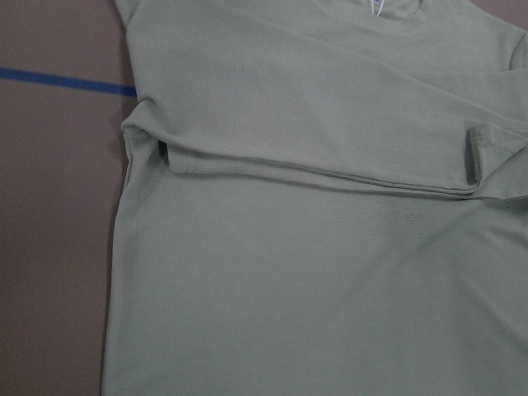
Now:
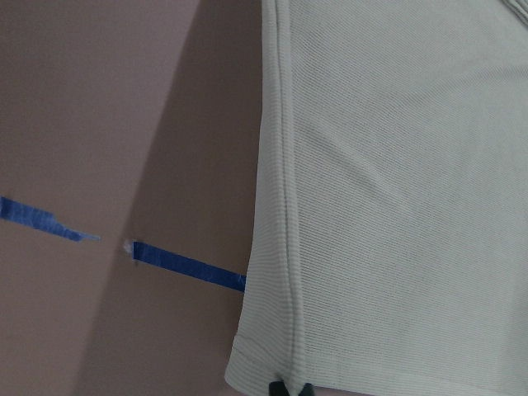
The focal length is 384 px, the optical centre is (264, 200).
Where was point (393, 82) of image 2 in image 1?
[300, 340]
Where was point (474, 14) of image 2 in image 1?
[356, 225]
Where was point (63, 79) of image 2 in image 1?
out of view
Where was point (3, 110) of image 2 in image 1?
out of view
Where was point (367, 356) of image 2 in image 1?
out of view
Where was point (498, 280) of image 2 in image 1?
out of view
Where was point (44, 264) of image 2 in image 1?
out of view
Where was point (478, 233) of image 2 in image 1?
out of view
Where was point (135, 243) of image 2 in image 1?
out of view
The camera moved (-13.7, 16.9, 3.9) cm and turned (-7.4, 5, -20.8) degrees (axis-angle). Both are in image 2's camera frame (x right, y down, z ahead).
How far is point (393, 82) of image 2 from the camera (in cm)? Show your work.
In image 1: (300, 340)
Lens distortion: small
Corrected for the turn = (300, 340) rotated by (7.4, -5, 20.8) degrees = (225, 285)
Shift in y = 285 - 82 = 203 px
Pixels from centre = 285 - 200 = 85 px
Depth = (focal length × move down - pixels from centre × move ahead) / shift = (384 × 16.9 - 85 × 3.9) / 203 = (6489.6 - 331.5) / 203 = 6158.1 / 203 = 30.3 cm
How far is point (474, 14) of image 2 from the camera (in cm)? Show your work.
In image 1: (356, 225)
Lens distortion: small
Corrected for the turn = (356, 225) rotated by (7.4, -5, 20.8) degrees = (316, 201)
Shift in y = 201 - 14 = 187 px
Pixels from centre = 201 - 200 = 1 px
Depth = (focal length × move down - pixels from centre × move ahead) / shift = (384 × 16.9 - 1 × 3.9) / 187 = (6489.6 - 3.9) / 187 = 6485.7 / 187 = 34.7 cm
